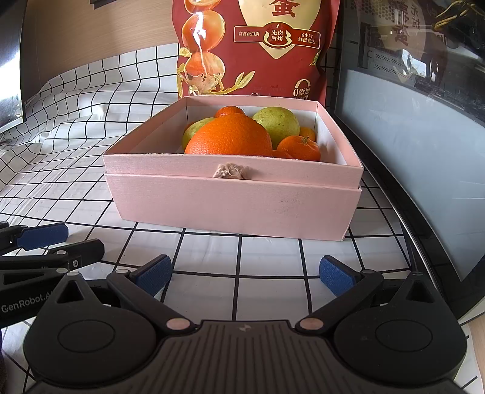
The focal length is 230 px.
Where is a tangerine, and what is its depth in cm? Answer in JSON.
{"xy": [235, 133], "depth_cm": 15.5}
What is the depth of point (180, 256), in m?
0.162
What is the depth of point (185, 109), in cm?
30.1
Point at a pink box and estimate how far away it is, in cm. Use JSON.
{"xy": [157, 185], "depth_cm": 15.7}
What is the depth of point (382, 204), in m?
0.210
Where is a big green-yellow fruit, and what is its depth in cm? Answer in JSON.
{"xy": [278, 121], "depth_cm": 26.1}
